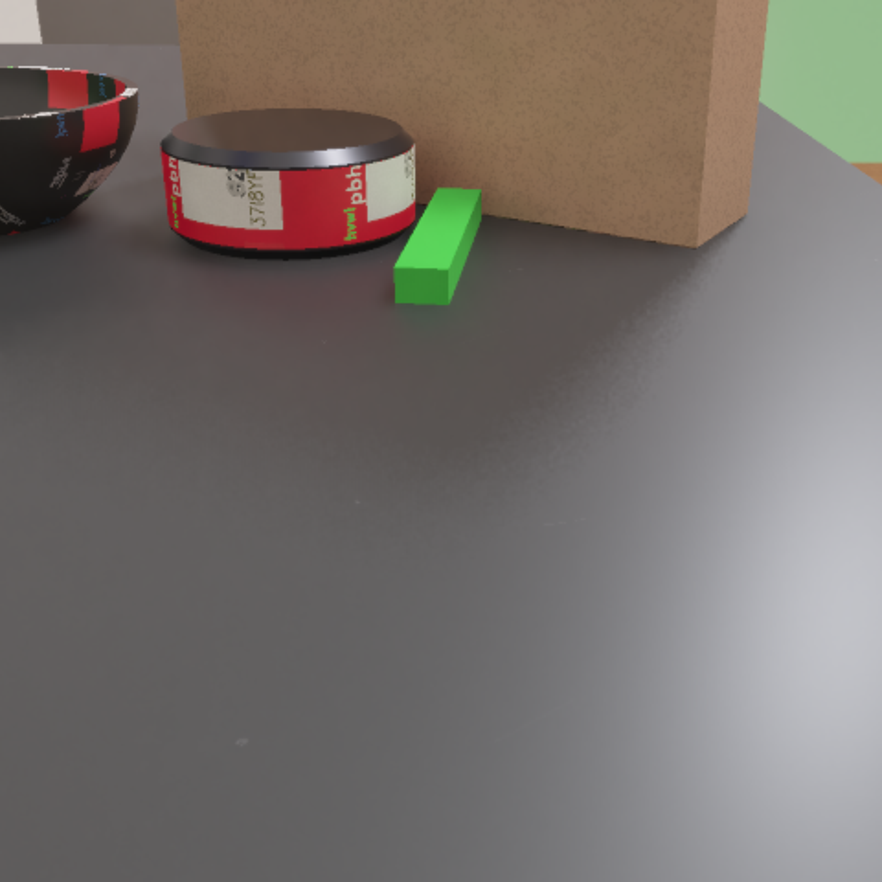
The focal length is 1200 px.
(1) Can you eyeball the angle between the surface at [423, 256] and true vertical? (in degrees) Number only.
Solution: 90
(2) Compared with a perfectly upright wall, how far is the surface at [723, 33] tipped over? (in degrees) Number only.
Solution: 0
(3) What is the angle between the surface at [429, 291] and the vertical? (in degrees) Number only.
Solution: 0
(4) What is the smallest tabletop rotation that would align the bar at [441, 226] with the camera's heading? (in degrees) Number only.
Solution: 8
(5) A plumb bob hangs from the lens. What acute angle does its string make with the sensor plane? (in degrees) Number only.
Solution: 25
